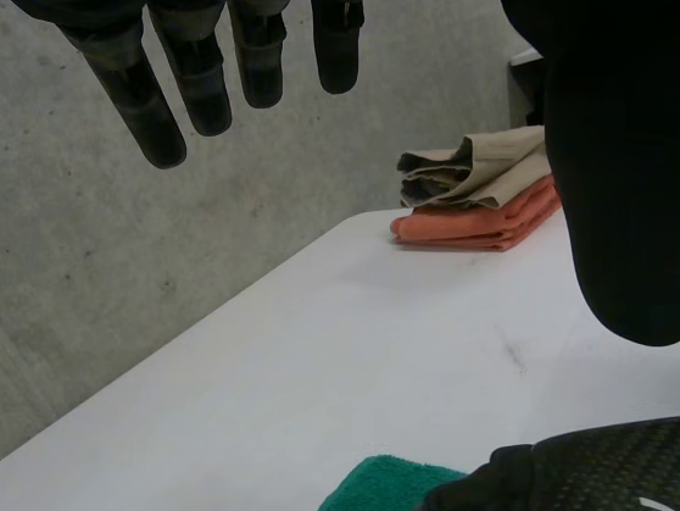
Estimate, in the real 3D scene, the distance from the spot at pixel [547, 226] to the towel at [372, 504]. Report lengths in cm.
It comes to 47.0cm.
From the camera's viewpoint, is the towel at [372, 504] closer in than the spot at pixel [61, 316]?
Yes.
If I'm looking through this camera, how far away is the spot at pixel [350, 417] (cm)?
Approximately 40.6cm.
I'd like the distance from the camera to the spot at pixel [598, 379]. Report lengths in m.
Its depth is about 0.351m.
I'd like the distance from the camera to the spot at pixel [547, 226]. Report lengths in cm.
I'd estimate 63.0cm.
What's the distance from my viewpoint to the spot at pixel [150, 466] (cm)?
Its depth is about 43.8cm.
